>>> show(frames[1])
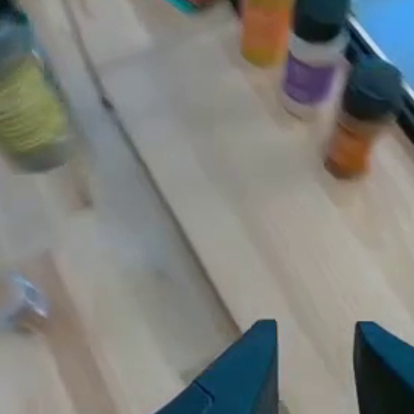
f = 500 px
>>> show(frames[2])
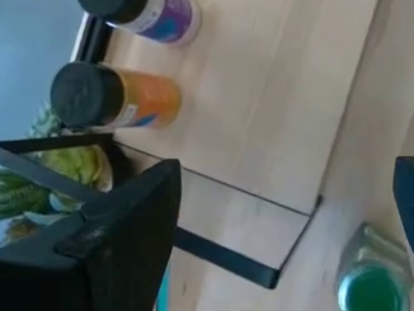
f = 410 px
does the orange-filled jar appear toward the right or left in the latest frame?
left

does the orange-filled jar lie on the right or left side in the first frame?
right

